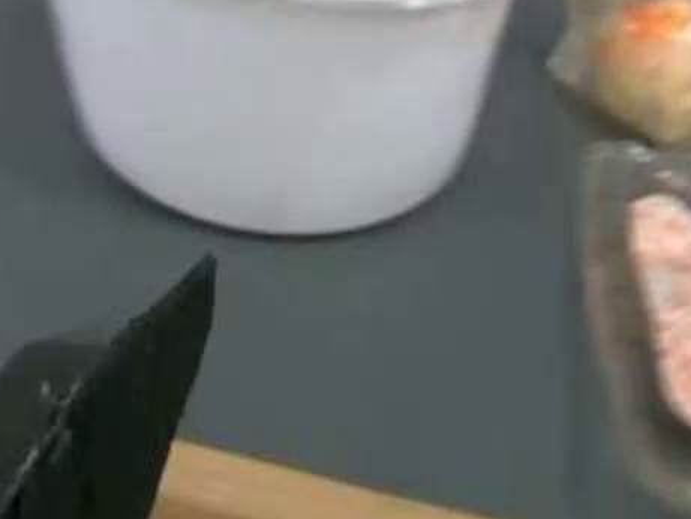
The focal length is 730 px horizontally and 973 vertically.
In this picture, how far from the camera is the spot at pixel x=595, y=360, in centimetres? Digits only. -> 27.8
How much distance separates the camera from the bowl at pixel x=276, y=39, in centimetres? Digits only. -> 25.0
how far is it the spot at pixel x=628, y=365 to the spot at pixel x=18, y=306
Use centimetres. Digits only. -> 22.8
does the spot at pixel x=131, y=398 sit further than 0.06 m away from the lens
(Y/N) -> Y.
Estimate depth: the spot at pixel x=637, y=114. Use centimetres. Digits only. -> 37.8
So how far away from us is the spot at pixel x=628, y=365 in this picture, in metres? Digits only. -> 0.277
